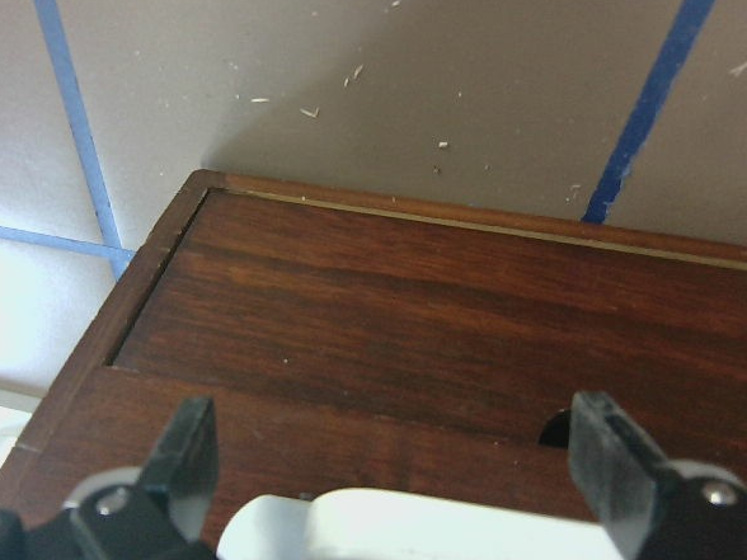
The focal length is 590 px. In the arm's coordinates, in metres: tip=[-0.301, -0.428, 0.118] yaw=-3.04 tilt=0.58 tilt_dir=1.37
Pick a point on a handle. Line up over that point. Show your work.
Handle: at (416, 522)
Spot straight below the gripper: (437, 145)
Gap right in the picture ≈ 0.009 m (as if seen from straight overhead; perspective puts the point's pixel left of the landing spot)
Gap up in the picture ≈ -0.008 m
Picture right, in the arm's axes = (cos(yaw), sin(yaw)) = (cos(-3.04), sin(-3.04)) = (-0.995, -0.101)
Picture up, in the arm's axes = (-sin(yaw), cos(yaw)) = (0.101, -0.995)
Move = gap right × picture right + gap up × picture up = 0.009 × (-0.995, -0.101) + (-0.008) × (0.101, -0.995) = (-0.010, 0.007) m
Goal = tip + move = (-0.301, -0.428) + (-0.010, 0.007) = (-0.311, -0.421) m
Length of the move = √((-0.010)² + 0.007²) = 0.012 m
Already lined up (within 0.02 m)? 0.012 < 0.02, so yes
